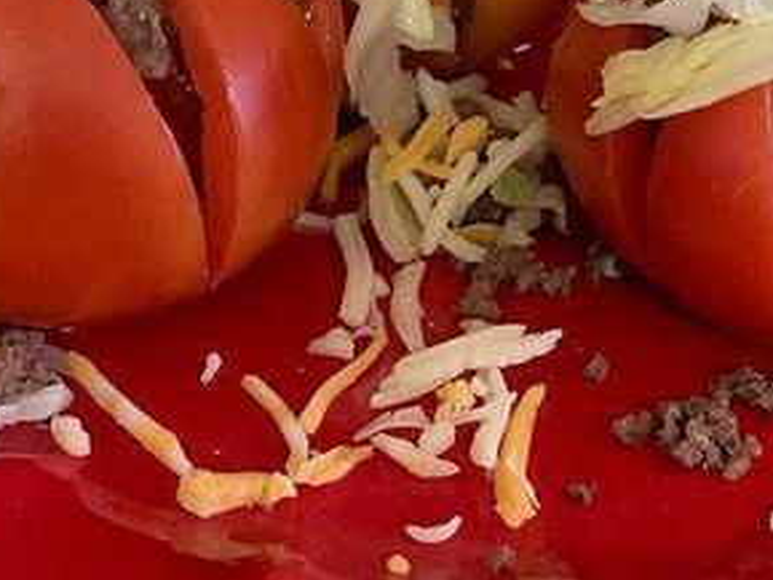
Judging by eye, the shredded lettuce at (755, 49) is 16.0 inches from the camera.
